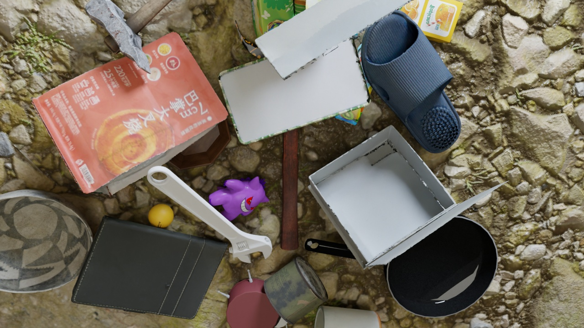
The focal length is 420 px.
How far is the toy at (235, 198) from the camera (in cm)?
68.4
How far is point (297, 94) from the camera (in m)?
0.591
